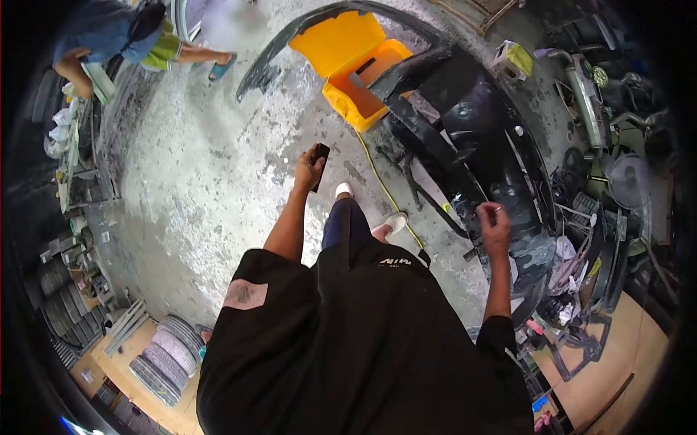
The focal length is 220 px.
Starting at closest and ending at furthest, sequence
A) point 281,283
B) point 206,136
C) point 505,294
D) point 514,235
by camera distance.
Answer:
point 281,283, point 505,294, point 514,235, point 206,136

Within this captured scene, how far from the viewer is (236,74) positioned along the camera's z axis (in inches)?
45.52

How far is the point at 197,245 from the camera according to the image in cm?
161.8

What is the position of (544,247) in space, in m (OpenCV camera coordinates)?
(0.689, 0.076, 0.550)

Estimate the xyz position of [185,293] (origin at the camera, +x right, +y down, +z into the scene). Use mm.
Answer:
(-1762, 731, 1869)

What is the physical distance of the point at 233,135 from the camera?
1306 millimetres

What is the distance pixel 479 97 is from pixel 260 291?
25.55 inches

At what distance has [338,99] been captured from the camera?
0.748m

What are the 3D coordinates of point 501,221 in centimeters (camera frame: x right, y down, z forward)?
(33.1, -1.1, 39.7)

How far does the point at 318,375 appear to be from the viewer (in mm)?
172

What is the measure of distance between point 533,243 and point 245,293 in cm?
76.4

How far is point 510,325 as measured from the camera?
340 millimetres

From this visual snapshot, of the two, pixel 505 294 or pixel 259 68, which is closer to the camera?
pixel 505 294

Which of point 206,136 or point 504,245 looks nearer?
point 504,245

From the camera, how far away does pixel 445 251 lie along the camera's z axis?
4.699 feet

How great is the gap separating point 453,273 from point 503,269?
1217mm

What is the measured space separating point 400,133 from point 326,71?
447 millimetres

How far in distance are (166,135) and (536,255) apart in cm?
252.2

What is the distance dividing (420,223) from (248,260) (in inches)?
48.24

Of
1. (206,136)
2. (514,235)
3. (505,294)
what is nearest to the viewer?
(505,294)

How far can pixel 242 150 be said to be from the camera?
1.335 m

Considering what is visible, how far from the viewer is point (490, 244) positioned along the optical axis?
1.313 ft
